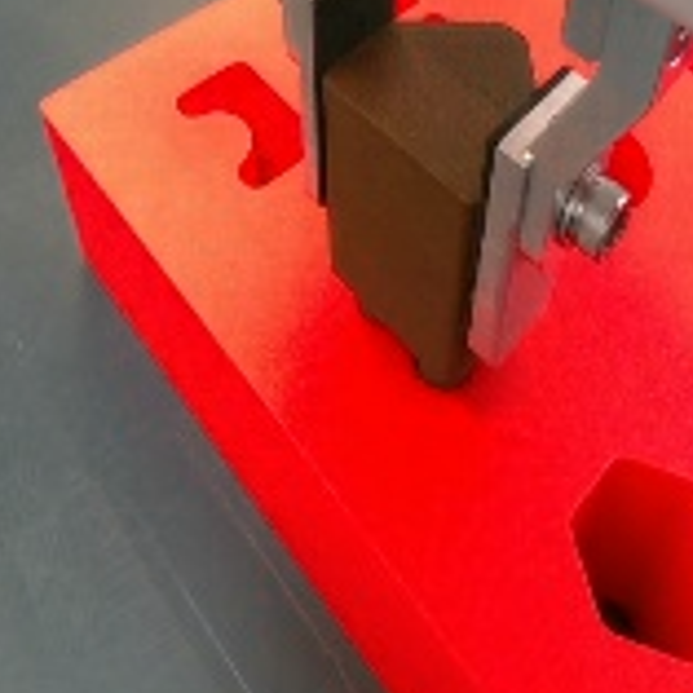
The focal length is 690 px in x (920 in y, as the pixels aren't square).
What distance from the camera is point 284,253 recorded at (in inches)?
7.13

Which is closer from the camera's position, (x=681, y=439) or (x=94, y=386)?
(x=681, y=439)

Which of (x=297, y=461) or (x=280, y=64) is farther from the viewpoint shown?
(x=280, y=64)

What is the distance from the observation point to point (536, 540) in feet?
0.47

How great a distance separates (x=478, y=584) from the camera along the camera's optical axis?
5.42 inches

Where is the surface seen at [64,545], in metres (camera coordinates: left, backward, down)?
(0.079, -0.195, 0.042)

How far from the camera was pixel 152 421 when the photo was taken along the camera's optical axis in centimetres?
21.6

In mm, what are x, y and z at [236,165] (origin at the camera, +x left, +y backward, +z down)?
(31, -197, -38)

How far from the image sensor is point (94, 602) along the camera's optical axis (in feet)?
0.61

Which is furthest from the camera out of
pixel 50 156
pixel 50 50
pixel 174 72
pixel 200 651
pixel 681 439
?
pixel 50 50

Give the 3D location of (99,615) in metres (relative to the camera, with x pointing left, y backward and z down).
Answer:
(0.066, -0.185, 0.054)

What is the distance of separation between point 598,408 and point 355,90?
0.08 metres

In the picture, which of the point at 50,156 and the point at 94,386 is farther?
the point at 50,156

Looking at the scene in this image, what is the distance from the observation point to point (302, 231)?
0.607 feet

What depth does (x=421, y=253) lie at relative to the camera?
0.427ft

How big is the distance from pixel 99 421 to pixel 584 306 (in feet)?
0.47

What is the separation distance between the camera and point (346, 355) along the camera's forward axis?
0.543ft

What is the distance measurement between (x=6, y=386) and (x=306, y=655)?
117 millimetres

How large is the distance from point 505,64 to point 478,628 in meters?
0.08

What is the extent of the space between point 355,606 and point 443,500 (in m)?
0.04

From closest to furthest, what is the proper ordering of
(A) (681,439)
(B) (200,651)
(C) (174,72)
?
(A) (681,439) → (B) (200,651) → (C) (174,72)

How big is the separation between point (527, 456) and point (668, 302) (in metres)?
0.06

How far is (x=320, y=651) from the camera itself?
0.595 feet
